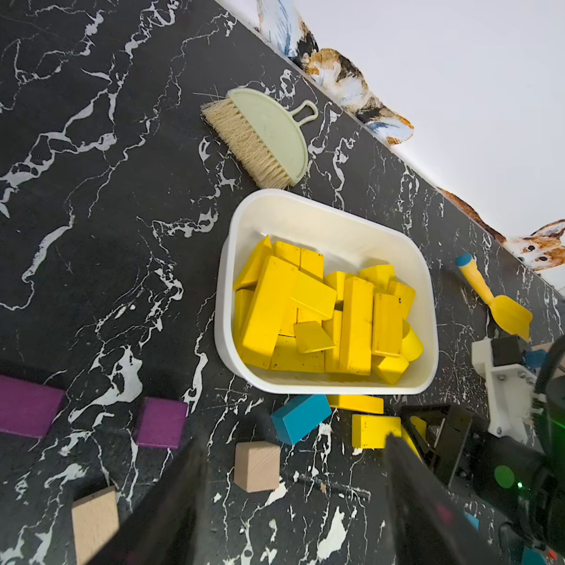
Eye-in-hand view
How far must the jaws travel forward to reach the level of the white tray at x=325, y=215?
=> 24.6 cm
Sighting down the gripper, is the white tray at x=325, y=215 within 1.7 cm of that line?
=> no
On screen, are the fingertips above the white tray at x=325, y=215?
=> no
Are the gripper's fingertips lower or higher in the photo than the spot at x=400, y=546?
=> higher
